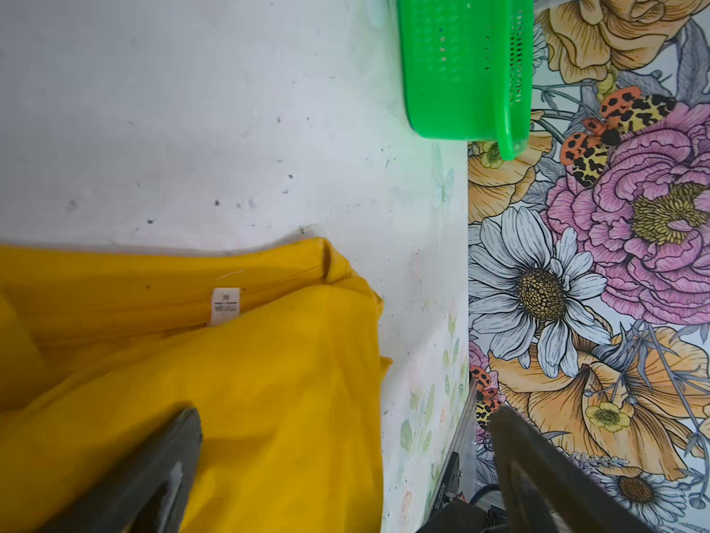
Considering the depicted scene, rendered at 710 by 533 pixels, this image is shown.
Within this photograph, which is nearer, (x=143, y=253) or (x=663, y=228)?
(x=143, y=253)

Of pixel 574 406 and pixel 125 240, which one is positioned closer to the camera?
pixel 125 240

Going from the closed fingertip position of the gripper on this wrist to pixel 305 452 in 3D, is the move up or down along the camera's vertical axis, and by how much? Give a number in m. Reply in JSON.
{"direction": "down", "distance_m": 0.037}

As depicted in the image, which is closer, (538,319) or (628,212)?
(628,212)

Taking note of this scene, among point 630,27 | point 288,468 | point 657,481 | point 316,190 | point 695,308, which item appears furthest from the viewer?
point 657,481

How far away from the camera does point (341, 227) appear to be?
8.61 inches

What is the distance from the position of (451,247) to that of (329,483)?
1.296ft

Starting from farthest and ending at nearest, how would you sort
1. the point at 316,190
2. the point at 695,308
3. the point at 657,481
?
the point at 657,481 → the point at 695,308 → the point at 316,190

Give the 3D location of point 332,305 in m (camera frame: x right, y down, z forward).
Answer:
(-0.013, 0.021, 0.172)

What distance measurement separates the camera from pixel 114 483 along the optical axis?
6.6 cm

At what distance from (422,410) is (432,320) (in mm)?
109

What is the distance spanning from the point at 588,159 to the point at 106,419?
70.2 centimetres

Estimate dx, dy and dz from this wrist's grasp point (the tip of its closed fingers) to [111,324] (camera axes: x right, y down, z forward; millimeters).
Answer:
(-80, -29, 4)

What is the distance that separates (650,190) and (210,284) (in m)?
0.686

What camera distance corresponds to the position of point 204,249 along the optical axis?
0.130 meters

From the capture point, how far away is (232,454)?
4.66 inches

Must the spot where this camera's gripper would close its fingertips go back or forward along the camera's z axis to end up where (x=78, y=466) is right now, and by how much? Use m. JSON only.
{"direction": "back", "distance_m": 0.024}

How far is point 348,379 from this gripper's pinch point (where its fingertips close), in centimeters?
8.6

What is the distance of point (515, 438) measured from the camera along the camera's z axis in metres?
0.086

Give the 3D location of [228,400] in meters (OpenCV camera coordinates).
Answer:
(-0.049, 0.048, 0.116)

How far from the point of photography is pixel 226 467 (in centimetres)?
11.6

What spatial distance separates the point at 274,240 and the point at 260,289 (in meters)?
0.028

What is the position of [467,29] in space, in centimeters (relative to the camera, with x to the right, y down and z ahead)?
(9.2, -18.2, 24.2)

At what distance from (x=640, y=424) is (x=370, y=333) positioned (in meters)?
0.706

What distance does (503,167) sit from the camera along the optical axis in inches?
24.04

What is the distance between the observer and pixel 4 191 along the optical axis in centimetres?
7.9

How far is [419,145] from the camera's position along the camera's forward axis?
0.348 m
